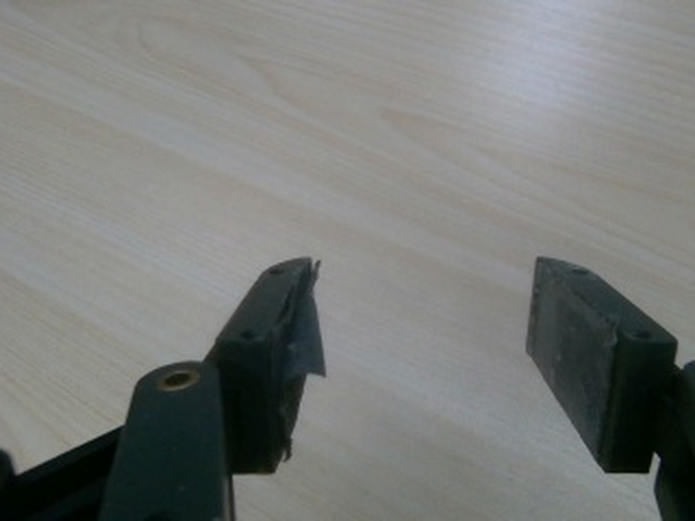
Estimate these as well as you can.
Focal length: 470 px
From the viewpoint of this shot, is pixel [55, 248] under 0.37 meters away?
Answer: Yes
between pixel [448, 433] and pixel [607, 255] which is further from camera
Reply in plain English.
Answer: Seen from the camera, of pixel [448, 433] and pixel [607, 255] the further one is pixel [607, 255].
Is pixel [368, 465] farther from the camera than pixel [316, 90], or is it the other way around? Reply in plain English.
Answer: Out of pixel [368, 465] and pixel [316, 90], the one further from the camera is pixel [316, 90].
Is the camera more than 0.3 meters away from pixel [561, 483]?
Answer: No
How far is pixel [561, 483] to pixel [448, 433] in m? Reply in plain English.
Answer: Measured point to point, pixel [561, 483] and pixel [448, 433] are 0.038 meters apart.
